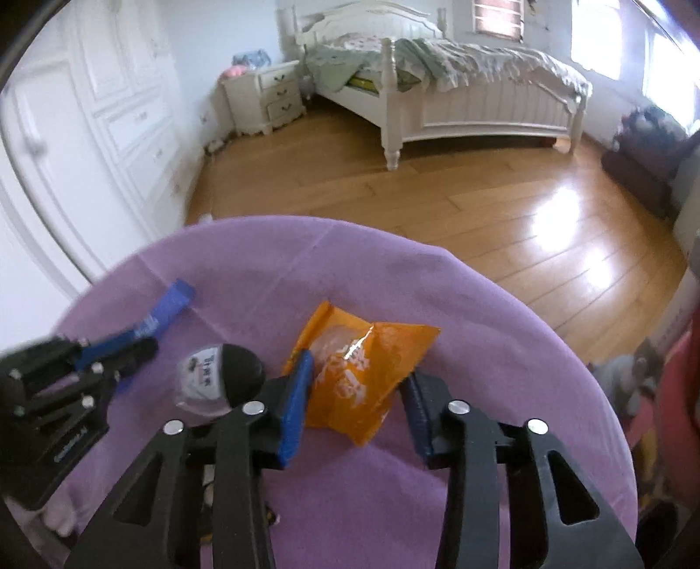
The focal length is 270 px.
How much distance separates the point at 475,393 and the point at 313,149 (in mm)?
1799

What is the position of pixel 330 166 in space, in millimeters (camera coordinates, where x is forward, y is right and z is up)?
(1408, -114, 701)

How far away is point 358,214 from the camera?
111.2 cm

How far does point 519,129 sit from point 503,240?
108.0cm

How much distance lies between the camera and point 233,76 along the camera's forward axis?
1.600 m

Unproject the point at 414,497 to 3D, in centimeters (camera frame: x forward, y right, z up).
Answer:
(8.8, 2.7, -8.8)

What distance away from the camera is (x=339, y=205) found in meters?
1.165

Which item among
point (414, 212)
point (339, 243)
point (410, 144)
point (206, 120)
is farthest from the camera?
point (206, 120)

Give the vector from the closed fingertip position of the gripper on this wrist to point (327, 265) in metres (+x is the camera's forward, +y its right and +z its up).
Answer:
(0.036, -0.015, 0.053)

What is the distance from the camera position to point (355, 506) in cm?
8.9

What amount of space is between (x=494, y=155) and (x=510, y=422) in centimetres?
180.8

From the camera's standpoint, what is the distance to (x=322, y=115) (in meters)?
2.067

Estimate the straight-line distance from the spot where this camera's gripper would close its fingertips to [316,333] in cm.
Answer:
2.4

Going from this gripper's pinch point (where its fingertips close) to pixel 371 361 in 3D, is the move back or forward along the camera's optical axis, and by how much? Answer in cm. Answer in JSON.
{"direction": "back", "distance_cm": 2.2}

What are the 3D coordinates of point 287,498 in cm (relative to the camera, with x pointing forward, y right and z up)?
(9.3, -2.9, -9.3)

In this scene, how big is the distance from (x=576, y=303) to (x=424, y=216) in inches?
28.19

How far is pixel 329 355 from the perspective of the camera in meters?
0.110

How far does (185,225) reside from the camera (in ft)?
4.061

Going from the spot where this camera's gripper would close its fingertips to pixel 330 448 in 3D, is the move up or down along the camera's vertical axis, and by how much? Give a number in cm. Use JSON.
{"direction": "down", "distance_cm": 3.4}

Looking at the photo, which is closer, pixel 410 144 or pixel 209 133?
pixel 410 144

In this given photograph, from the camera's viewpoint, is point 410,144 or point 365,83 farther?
point 410,144

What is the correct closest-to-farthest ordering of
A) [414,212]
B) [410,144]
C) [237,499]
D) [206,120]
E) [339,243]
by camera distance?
[237,499] < [339,243] < [414,212] < [410,144] < [206,120]

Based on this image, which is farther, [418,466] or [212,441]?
[418,466]

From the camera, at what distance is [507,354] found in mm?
119

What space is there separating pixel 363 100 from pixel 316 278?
5.215 ft

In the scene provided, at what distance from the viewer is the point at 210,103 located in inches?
66.33

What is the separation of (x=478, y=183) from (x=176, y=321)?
1.425 m
